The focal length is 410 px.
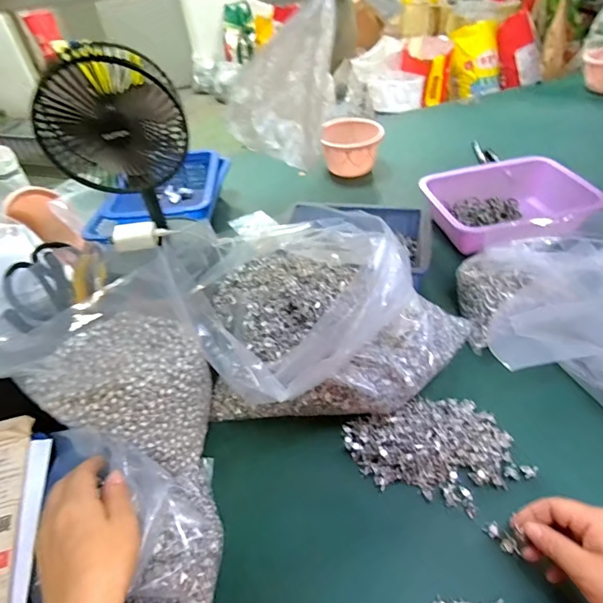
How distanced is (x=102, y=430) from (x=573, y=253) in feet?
1.890

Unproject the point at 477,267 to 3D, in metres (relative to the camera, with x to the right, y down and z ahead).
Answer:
(0.250, -0.048, 0.585)

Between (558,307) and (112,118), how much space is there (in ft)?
1.933

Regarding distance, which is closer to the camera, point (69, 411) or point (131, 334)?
point (69, 411)

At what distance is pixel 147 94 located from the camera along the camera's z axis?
0.463 metres

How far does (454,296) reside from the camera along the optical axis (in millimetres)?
632

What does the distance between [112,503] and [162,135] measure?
0.394 m

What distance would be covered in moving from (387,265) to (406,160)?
3.496 feet

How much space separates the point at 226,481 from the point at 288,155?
34.8 centimetres

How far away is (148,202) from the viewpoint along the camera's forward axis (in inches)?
23.96

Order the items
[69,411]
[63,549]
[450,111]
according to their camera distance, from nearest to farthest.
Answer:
[63,549] → [69,411] → [450,111]

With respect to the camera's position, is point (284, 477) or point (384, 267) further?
point (284, 477)

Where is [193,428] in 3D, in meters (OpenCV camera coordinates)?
(-0.118, 0.139, 0.453)

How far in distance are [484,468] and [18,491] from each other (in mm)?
453

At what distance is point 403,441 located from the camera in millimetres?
453

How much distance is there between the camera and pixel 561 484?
0.448 metres

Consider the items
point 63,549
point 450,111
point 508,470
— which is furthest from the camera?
point 450,111

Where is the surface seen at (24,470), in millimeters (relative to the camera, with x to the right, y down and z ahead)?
(-257, 157, 383)

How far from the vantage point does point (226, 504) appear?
1.447ft

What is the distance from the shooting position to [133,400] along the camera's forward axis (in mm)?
395

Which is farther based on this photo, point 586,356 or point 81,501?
point 586,356

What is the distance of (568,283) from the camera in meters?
0.529

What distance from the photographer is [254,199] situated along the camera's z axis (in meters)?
0.937
